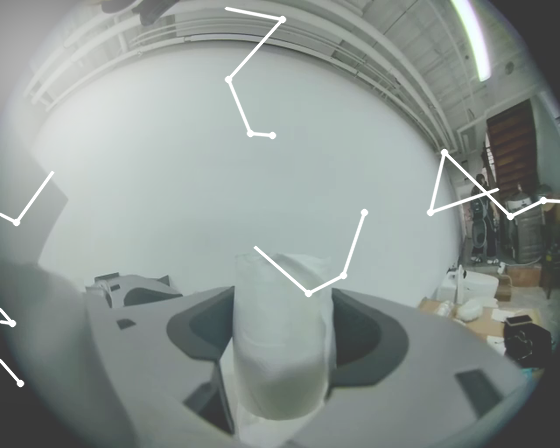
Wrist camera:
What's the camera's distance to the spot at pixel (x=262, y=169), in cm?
It's roughly 32.9 cm from the lens.
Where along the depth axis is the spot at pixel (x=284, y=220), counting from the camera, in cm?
I'd estimate 32.9 cm.
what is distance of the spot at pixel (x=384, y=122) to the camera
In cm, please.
The spot at pixel (x=384, y=122) sits about 58.7 cm away.
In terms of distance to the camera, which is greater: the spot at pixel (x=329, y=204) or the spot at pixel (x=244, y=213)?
It's the spot at pixel (x=329, y=204).
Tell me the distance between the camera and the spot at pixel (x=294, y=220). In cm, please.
33.7 cm.
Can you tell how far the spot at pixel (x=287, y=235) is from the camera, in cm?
The camera is 32.6 cm from the spot at pixel (x=287, y=235).
